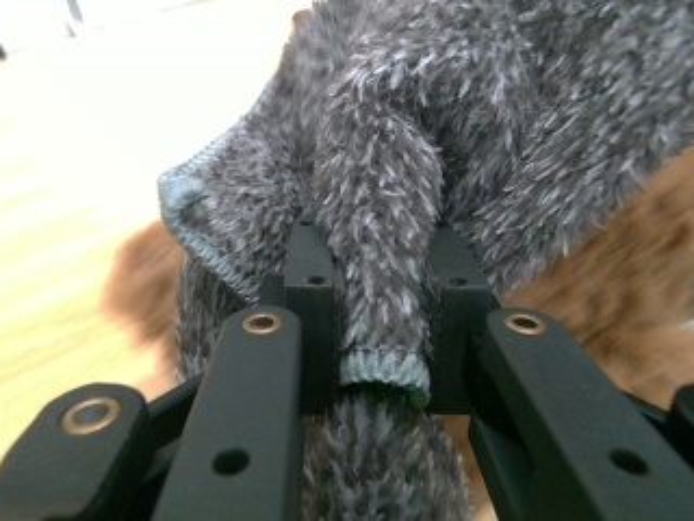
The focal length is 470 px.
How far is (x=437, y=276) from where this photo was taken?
87 millimetres

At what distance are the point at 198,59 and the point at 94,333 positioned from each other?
0.255m

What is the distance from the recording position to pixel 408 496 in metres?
0.081

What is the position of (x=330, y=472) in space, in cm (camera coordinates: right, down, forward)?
(-0.3, 3.6, 8.0)

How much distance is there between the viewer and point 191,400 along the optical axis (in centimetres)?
7.4

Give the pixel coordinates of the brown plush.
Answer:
(669, 250)

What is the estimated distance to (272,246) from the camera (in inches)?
4.34

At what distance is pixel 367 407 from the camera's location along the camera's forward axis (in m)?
0.083

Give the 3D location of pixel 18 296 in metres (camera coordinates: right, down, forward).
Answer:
(-0.172, 0.019, 0.241)

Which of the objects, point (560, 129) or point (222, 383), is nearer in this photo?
point (222, 383)

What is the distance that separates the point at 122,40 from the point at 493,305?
43.5 centimetres

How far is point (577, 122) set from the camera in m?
0.108

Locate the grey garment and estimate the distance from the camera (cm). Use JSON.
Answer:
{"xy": [530, 107], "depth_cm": 11.2}

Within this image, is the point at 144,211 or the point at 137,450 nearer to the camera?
the point at 137,450

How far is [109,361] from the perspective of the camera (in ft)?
0.727

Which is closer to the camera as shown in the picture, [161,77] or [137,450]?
[137,450]

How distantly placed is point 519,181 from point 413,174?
28 millimetres

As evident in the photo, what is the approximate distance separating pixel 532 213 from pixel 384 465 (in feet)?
0.203

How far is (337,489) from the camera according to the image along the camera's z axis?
0.079 m
